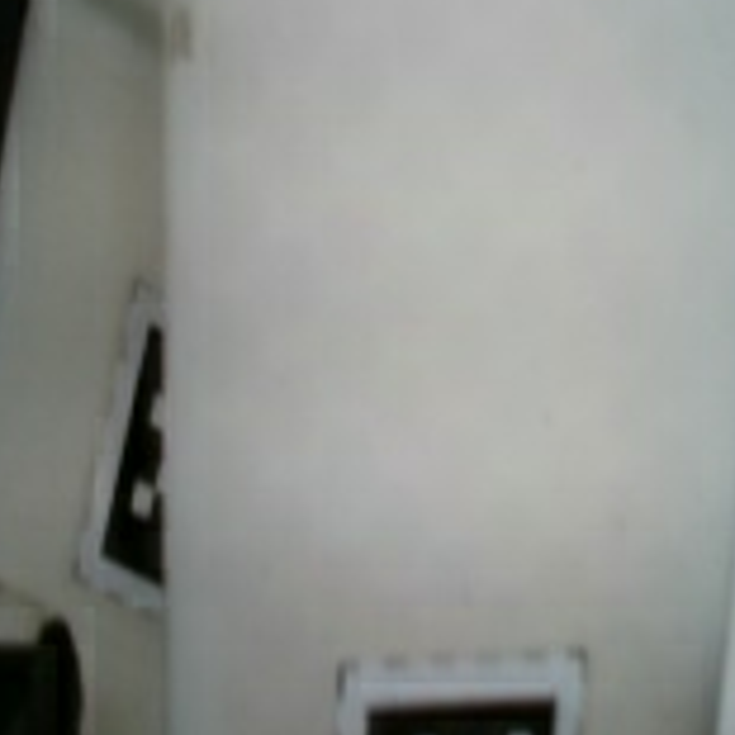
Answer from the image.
camera range to the spot at pixel (419,225) ... 66 millimetres
camera depth of the spot at pixel (116,708) ... 109 millimetres
dist the spot at pixel (419,225) to the spot at pixel (528,296) ... 11 millimetres
depth of the spot at pixel (557,154) ... 67 millimetres
measured distance the spot at pixel (267,490) to the spot at pixel (675,239) ... 41 millimetres
